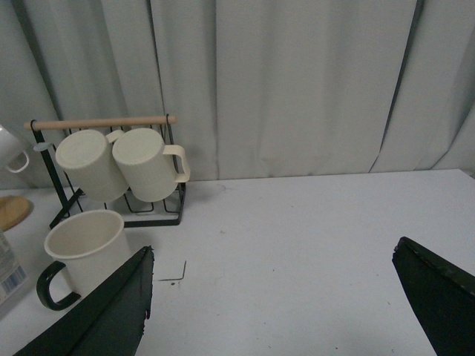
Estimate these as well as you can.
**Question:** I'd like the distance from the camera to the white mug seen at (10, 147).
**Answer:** Approx. 49 cm

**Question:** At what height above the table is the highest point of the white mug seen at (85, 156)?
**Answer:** Approx. 17 cm

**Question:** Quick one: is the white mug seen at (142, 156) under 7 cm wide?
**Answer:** Nope

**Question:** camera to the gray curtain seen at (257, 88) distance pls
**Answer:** Approx. 52 cm

